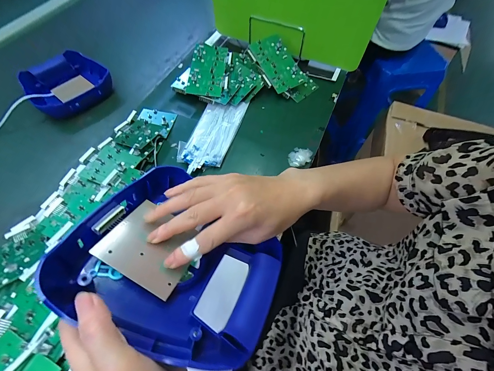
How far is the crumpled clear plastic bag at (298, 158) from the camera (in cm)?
48.0
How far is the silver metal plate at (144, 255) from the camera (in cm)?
23.4
